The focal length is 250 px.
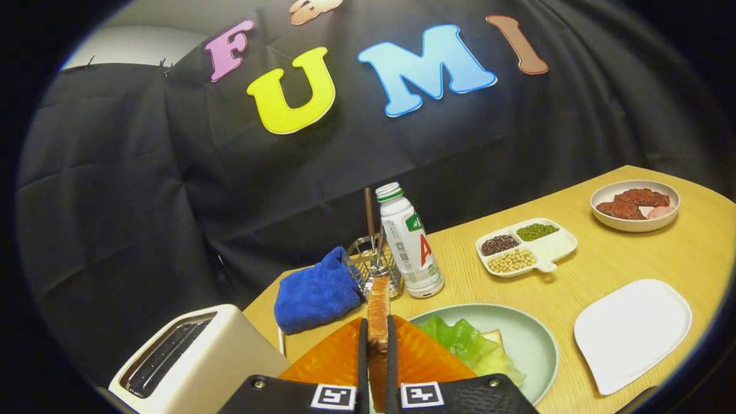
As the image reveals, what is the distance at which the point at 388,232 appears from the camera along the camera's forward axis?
1.189ft

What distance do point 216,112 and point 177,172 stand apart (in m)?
0.33

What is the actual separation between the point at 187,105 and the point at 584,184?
1.50 meters

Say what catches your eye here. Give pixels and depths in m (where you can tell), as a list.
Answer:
- orange mat (335,359): 0.087 m
- white bottle (409,241): 0.352 m
- blue cloth (316,295): 0.396 m
- empty white square tray (631,333)
- bread slice (492,336): 0.191 m
- cream toaster (191,363)

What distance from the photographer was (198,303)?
28.19 inches

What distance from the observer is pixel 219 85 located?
74.3 centimetres

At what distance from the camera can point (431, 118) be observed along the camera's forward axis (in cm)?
63.9

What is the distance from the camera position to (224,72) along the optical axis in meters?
0.73

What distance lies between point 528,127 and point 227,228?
1.10 m

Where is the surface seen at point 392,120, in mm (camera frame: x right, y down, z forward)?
(66, -284, 668)

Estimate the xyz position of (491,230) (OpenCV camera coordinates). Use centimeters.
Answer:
(27.8, 5.8, 51.2)

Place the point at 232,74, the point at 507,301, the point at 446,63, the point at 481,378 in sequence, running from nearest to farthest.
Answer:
the point at 481,378 → the point at 507,301 → the point at 446,63 → the point at 232,74

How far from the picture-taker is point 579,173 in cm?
56.6

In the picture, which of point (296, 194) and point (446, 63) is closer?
point (446, 63)

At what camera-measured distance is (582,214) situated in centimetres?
36.9

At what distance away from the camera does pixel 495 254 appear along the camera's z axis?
0.38 m

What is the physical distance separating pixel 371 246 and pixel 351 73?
1.936 feet

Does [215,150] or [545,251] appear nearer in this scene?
[545,251]
